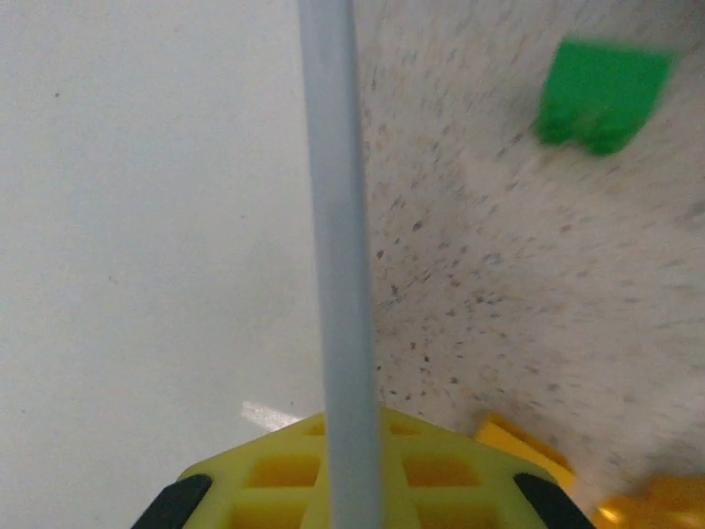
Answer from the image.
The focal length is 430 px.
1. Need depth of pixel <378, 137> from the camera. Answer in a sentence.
The depth is 17.9 centimeters.
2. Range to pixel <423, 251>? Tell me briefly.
Roughly 17.1 centimeters from the viewpoint.
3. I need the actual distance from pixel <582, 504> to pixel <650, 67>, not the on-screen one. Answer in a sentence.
I'd say 14.2 centimeters.
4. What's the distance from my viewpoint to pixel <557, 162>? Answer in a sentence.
The camera is 15.7 centimeters from pixel <557, 162>.
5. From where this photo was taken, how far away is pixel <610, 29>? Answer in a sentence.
The camera is 15.5 centimeters from pixel <610, 29>.
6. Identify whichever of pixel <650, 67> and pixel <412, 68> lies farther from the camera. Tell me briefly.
Probably pixel <412, 68>.
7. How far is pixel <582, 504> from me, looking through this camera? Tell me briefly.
14.8 centimeters from the camera.
